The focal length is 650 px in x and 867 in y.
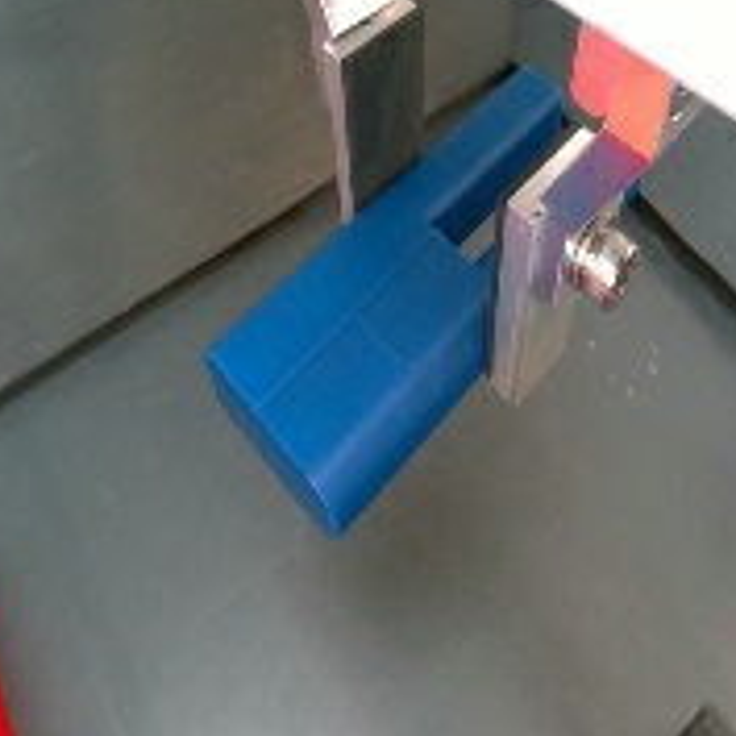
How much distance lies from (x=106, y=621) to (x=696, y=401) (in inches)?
8.58

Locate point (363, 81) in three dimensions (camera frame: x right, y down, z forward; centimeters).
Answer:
(-0.1, -4.3, 13.2)

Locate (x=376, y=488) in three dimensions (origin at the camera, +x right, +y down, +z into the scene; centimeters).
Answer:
(0.2, 1.7, 12.2)

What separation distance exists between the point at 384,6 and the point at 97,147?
153mm

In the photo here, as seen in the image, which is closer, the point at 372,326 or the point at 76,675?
the point at 372,326

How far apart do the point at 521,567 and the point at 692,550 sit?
0.196ft

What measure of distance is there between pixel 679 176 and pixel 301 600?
0.198m

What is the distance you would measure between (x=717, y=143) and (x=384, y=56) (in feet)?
0.609

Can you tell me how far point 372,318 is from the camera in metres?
0.131

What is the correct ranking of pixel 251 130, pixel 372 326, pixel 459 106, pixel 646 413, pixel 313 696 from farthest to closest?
pixel 459 106, pixel 251 130, pixel 646 413, pixel 313 696, pixel 372 326

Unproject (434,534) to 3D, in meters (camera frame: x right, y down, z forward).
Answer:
(0.023, 0.043, 0.220)

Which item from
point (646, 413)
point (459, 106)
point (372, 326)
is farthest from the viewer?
point (459, 106)

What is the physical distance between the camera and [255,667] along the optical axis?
0.203 metres

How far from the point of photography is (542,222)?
104mm

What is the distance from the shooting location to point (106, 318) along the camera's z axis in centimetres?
25.4

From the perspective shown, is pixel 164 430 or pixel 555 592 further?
pixel 164 430

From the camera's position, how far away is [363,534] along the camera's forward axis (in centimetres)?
22.1

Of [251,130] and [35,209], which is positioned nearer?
[35,209]

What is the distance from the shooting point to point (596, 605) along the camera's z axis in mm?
207

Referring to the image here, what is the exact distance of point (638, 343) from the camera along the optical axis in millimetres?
251

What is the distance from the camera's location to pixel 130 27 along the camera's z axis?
0.247 metres

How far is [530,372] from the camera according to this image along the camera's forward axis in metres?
0.128

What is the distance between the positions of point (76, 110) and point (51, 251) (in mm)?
39
